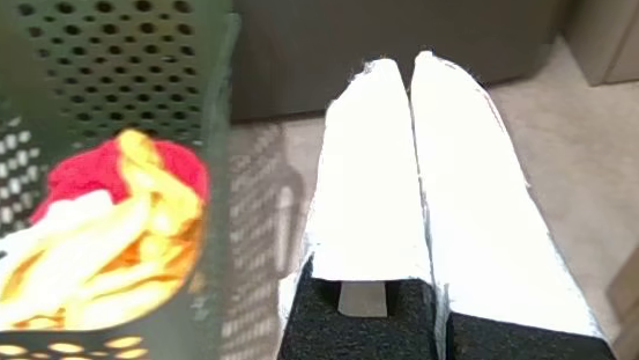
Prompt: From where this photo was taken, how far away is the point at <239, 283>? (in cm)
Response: Roughly 86.9 cm.

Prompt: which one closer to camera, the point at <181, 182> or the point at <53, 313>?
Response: That's the point at <53, 313>.

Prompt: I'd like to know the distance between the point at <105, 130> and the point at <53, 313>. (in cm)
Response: About 27.0 cm apart.

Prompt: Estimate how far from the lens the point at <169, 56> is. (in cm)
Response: Looks like 81.5 cm.

